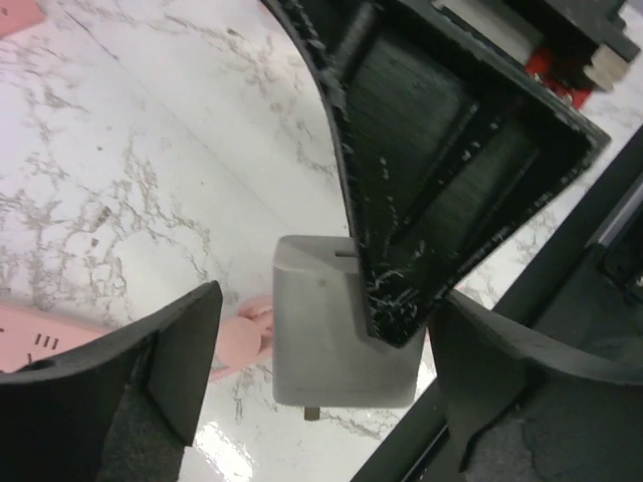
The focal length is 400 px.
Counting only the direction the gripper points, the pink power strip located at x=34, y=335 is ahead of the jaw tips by five centimetres.
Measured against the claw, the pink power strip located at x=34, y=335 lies left.
